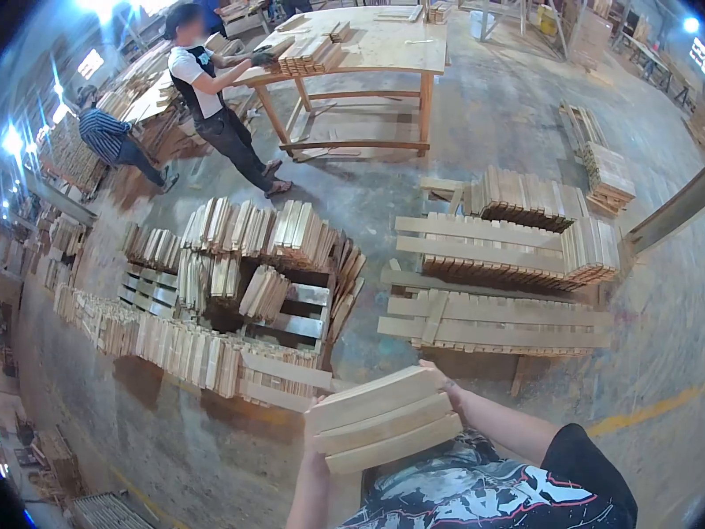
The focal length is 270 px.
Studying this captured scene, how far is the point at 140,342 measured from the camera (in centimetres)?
113.4

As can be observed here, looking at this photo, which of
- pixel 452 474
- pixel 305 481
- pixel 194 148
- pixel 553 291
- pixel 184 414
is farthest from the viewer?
pixel 194 148

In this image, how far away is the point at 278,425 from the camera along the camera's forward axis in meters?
1.326

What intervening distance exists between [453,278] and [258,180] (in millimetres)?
1338

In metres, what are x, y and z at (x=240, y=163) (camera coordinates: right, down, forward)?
(-0.689, -0.618, 1.482)

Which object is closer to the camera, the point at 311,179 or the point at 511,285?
the point at 511,285

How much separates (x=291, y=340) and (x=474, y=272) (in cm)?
116.8

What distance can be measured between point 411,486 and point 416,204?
63.22 inches

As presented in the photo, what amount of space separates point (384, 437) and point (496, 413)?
0.647 feet

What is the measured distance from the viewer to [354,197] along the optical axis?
1783mm

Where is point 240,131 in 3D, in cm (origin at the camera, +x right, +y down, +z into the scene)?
(-66.1, -78.0, 135.9)

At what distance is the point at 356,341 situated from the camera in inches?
58.05

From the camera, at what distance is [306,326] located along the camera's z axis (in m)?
1.444

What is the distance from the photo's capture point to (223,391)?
101.1 centimetres

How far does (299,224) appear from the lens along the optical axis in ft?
4.217

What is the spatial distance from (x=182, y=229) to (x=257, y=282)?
1368 millimetres

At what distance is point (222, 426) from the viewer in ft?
4.625

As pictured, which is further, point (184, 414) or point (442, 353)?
point (184, 414)

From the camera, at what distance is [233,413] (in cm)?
142.2

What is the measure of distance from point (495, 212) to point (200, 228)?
160.8 cm

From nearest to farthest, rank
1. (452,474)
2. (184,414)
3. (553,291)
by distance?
(452,474) → (553,291) → (184,414)

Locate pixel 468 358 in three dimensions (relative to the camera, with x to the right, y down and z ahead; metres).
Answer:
(0.634, 0.514, 1.330)

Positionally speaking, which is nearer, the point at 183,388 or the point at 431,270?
the point at 431,270
